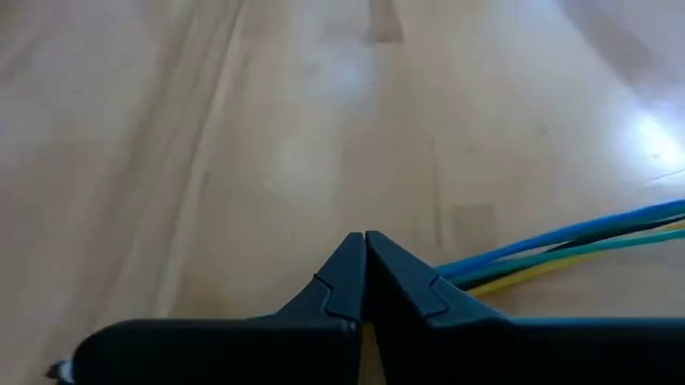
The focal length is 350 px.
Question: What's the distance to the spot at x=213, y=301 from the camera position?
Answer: 10.8 cm

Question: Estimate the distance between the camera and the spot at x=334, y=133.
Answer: 14.5 cm

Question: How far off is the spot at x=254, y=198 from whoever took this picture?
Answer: 12.9 cm

